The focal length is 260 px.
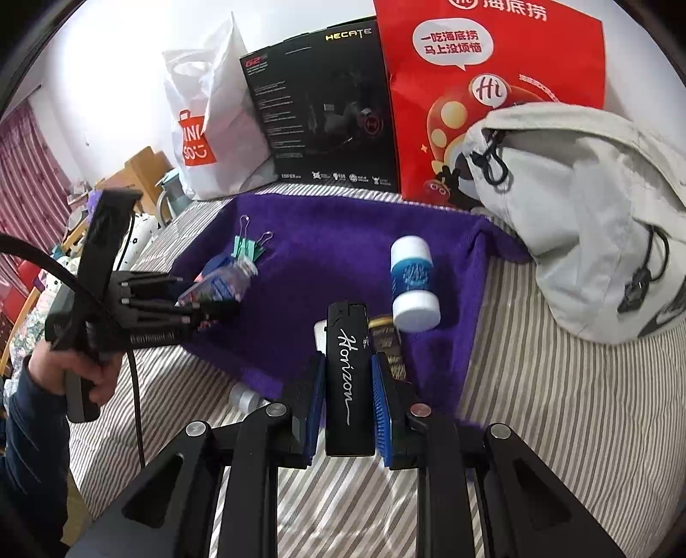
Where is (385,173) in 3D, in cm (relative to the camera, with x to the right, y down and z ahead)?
(4.8, -15.5, 31.8)

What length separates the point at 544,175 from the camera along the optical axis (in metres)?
0.136

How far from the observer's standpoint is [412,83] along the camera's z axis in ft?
0.639

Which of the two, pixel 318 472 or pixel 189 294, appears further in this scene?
pixel 189 294

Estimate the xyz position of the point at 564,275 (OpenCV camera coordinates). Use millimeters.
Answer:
(168, -13, 155)

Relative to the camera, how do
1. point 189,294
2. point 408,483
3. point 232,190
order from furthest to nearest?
point 232,190 > point 189,294 > point 408,483

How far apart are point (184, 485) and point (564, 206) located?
0.239 meters

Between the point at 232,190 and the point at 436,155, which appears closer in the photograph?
the point at 436,155

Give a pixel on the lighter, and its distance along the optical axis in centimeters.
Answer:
(348, 378), 11.2 centimeters

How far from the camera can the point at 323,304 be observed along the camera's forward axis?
238 millimetres

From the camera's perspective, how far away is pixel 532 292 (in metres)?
0.206

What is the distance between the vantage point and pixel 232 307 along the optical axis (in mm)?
221

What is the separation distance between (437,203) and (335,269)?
0.493 ft

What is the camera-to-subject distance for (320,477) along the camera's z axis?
15.0 cm

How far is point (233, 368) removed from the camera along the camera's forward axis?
0.578 feet

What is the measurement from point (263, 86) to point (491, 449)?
42.6cm

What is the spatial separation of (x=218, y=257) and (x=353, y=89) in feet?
0.804

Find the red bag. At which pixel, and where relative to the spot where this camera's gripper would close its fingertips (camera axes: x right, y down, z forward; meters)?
(492, 89), offset (0.128, -0.217, 0.028)

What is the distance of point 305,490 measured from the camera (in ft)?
0.475
